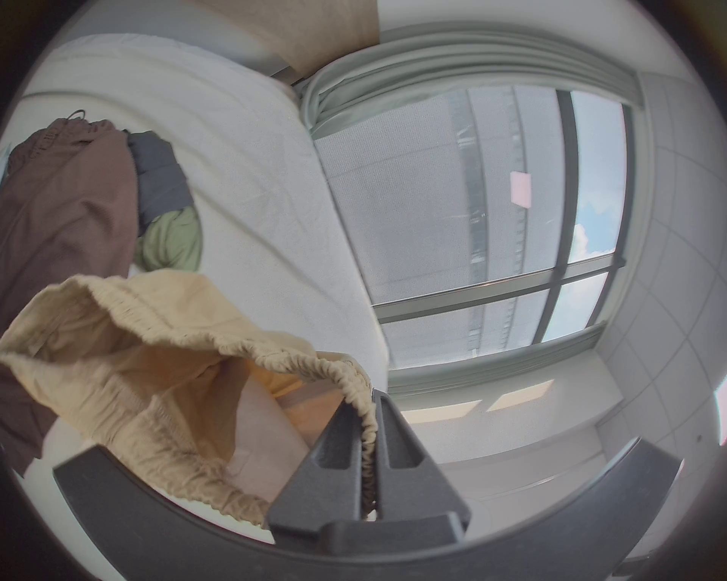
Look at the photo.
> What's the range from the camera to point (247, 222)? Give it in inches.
15.5
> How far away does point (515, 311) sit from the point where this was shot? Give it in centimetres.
143.3
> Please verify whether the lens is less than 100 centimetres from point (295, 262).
yes
